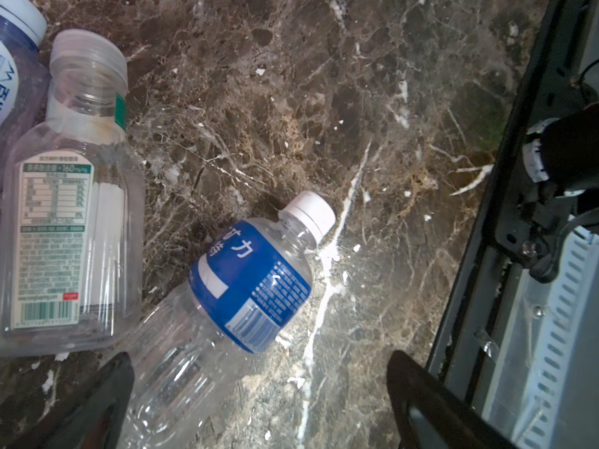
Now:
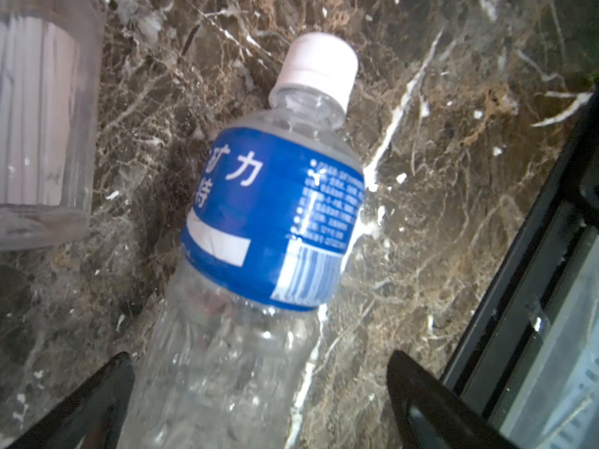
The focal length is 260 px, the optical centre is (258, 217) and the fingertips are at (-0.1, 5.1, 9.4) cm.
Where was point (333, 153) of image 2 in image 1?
[294, 265]
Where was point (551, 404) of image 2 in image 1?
[513, 416]
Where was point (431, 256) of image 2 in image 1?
[389, 303]
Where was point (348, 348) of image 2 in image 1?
[334, 385]
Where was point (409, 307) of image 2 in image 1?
[378, 346]
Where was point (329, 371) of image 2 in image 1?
[321, 406]
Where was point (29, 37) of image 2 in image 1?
[101, 197]
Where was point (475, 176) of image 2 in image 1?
[413, 238]
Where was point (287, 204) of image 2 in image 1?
[264, 285]
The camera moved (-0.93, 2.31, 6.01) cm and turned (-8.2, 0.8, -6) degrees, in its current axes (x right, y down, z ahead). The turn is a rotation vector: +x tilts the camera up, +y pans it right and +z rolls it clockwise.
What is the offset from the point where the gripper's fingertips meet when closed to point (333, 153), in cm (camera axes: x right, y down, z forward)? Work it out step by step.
Match in image 1: (294, 265)
Lens distortion: small, but non-square pixels can throw off triangulation
Depth by eye ≈ 8.2 cm
Right of the camera = (x - centre x) · depth / focal length = (333 - 258) · 8.2 / 260 = 2.4 cm
Down from the camera = (y - centre y) · depth / focal length = (153 - 217) · 8.2 / 260 = -2.0 cm
Offset = (right, down, depth) - fingertips = (2.4, -2.0, 8.2) - (-0.1, 5.1, 9.4) = (2.5, -7.1, -1.2) cm
Is that point where the fingertips would close? no
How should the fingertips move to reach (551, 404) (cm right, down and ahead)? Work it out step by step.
Match in image 1: (513, 416)
Lens distortion: small
Without the rotation = (513, 416) rotated by (8.2, -0.8, 6) degrees = (464, 382)
Shift in x = 464 - 551 = -87 px
Pixels from centre = 464 - 258 = 206 px
Depth = (focal length · move right - pixels from centre · move ahead) / shift = (260 · (-0.93) - 206 · 6.01) / (-87) = (-241.8 - 1238.06) / (-87) = -1479.86 / (-87) = 17.0 cm
Right of the camera ≈ 19.2 cm
Down from the camera ≈ 11.5 cm
Offset = (right, down, depth) - fingertips = (19.2, 11.5, 17.0) - (-0.1, 5.1, 9.4) = (19.3, 6.4, 7.6) cm
Is that point where the fingertips would close? no
